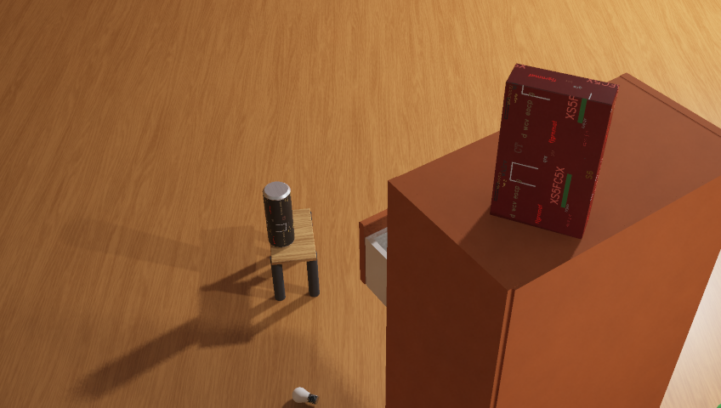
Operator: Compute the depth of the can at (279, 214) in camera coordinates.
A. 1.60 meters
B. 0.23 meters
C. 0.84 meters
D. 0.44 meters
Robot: A.
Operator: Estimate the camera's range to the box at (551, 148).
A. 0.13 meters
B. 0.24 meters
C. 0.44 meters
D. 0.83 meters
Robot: D.
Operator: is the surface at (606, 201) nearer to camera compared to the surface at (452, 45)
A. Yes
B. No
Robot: A.
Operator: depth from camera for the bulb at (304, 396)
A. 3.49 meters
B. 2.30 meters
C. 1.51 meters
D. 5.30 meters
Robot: C.
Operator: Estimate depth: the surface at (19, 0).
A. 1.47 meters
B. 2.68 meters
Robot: B.
